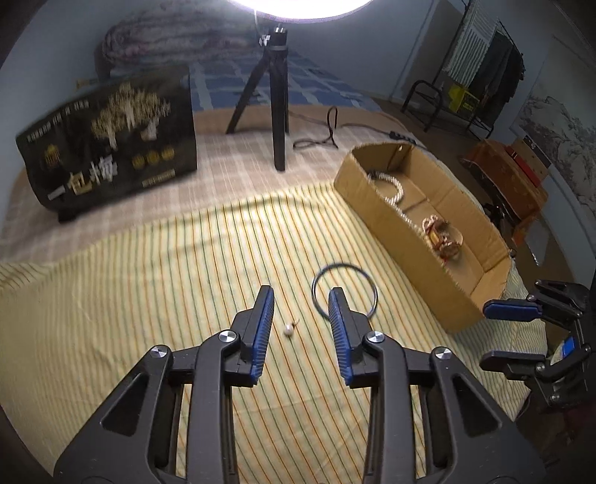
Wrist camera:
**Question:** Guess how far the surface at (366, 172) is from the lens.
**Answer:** 329 mm

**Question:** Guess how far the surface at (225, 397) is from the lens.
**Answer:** 52 mm

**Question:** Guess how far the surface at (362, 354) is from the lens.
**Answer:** 72 mm

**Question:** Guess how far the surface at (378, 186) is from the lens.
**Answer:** 328 mm

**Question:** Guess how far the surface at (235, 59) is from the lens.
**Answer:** 726 mm

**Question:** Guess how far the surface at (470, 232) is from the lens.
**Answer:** 296 mm

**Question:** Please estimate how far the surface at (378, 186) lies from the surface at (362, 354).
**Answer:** 298 mm

